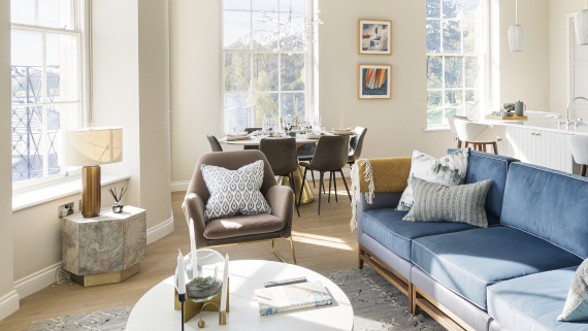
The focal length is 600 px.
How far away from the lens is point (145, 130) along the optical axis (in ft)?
17.6

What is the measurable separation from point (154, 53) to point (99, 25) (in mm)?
458

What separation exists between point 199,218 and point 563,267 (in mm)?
2468

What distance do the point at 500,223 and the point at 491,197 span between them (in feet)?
0.59

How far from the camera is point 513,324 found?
7.43 ft

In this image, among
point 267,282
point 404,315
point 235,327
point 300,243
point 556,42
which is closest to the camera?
point 235,327

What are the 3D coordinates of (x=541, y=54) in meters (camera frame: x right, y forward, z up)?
(3.76, 8.57, 1.71)

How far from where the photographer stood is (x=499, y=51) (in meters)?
8.44

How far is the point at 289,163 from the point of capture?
605cm

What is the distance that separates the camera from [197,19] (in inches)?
298

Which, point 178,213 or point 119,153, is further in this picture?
point 178,213

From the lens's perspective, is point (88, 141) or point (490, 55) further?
point (490, 55)

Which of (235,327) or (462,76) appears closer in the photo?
(235,327)

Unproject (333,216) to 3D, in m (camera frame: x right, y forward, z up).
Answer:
(0.43, 6.23, -0.52)

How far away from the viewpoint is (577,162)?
4.69 meters

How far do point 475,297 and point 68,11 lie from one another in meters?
3.95

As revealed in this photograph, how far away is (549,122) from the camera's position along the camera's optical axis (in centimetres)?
619

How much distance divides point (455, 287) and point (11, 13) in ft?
11.6

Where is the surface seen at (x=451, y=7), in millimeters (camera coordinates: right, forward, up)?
(2306, 8461, 2326)

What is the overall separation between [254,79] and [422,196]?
15.0 feet

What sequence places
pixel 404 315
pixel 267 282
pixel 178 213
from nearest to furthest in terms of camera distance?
pixel 267 282
pixel 404 315
pixel 178 213

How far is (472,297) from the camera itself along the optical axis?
2.60 meters

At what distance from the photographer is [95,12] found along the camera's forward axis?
522cm
